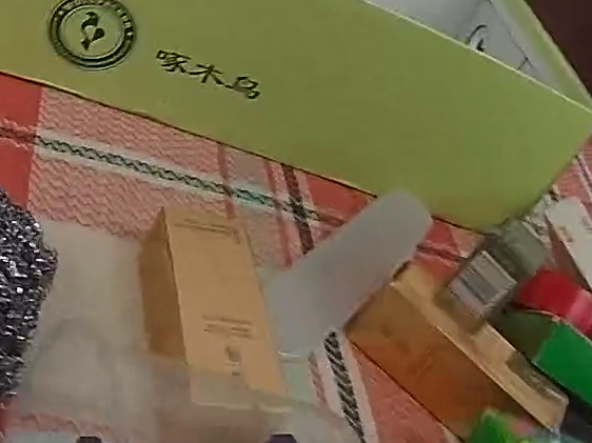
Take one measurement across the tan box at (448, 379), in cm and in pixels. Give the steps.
True span ≈ 3.8 cm
Opposite edges: (424, 407), (494, 329)
Span in the image = √((494 − 424)² + (407 − 329)²) = 105 px
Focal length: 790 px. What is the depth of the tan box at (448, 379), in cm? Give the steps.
Distance = focal length × true span / span in the image = 790 × 3.8 / 105 = 28.6 cm
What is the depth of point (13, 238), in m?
0.21
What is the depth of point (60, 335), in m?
0.23
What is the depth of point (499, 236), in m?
0.26
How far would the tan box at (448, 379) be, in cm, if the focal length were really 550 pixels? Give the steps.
Distance = focal length × true span / span in the image = 550 × 3.8 / 105 = 19.9 cm
